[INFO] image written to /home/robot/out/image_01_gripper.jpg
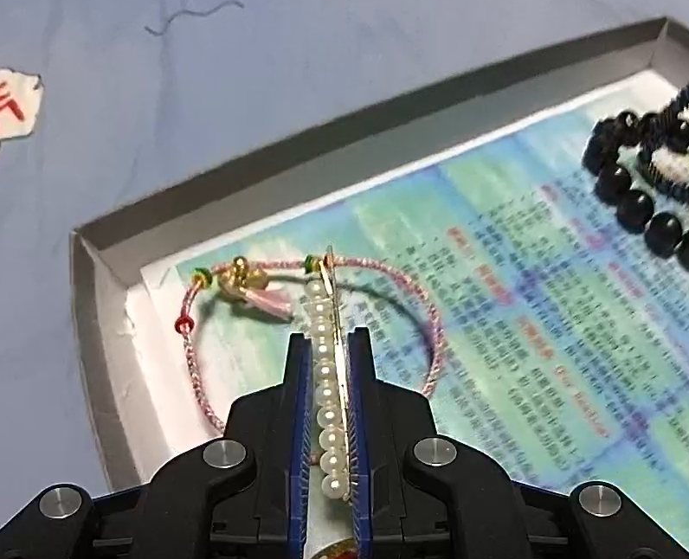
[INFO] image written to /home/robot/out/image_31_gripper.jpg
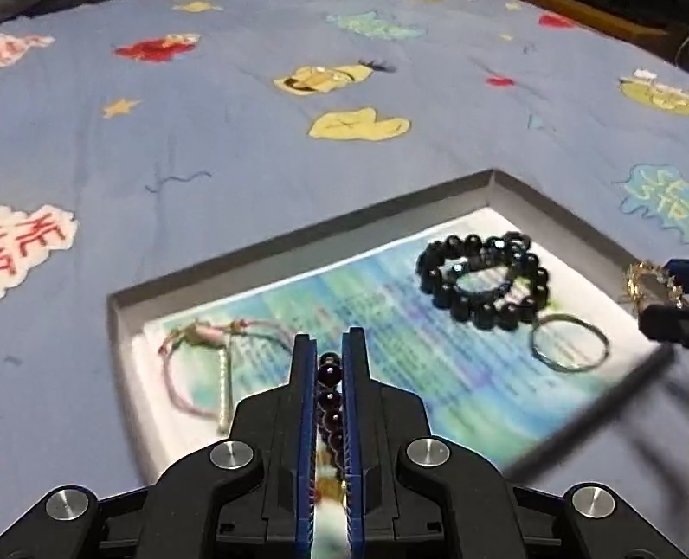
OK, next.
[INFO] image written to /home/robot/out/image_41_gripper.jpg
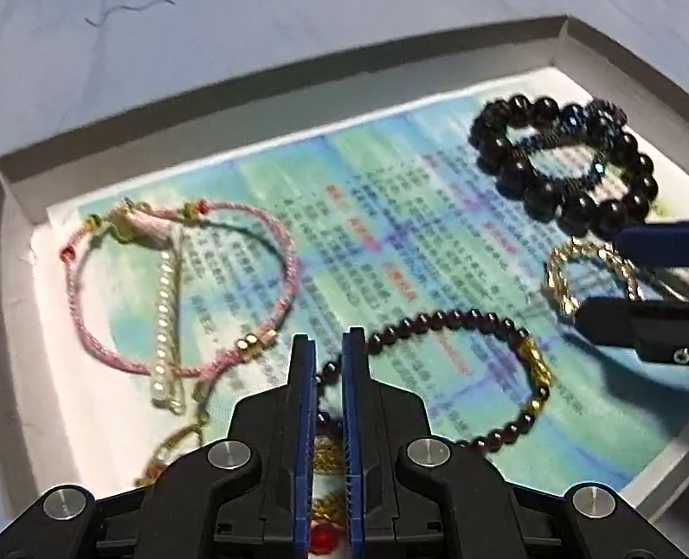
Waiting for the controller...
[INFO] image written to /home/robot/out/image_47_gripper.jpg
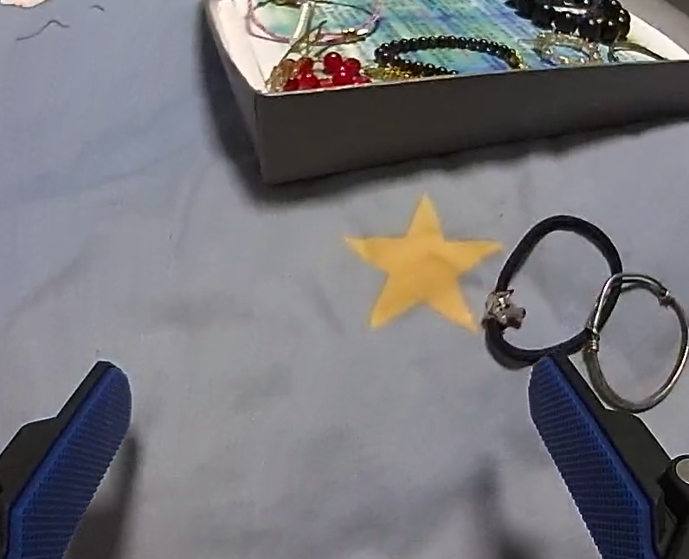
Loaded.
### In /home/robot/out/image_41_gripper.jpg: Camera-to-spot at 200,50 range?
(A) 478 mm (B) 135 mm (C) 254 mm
(C) 254 mm

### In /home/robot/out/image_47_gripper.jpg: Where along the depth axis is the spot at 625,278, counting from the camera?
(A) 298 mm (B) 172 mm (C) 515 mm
(B) 172 mm

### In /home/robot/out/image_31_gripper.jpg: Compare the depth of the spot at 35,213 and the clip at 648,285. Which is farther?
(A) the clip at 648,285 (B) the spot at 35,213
(B) the spot at 35,213

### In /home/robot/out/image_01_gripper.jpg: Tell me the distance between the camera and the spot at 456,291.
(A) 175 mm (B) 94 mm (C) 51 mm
(A) 175 mm

